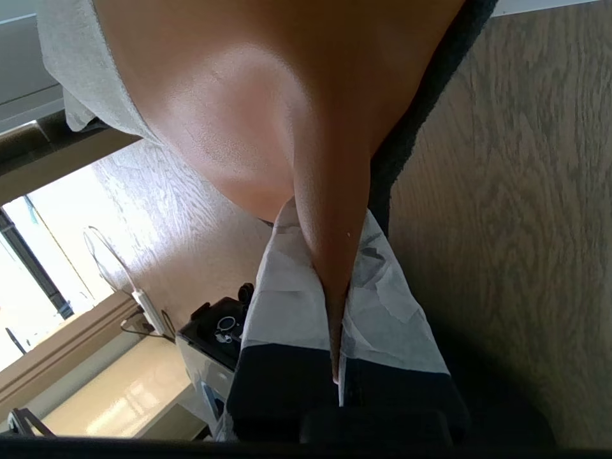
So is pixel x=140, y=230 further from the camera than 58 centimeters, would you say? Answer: yep
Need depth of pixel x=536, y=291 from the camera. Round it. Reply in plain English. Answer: The camera is separated from pixel x=536, y=291 by 44 centimeters.
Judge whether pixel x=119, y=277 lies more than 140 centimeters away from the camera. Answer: yep
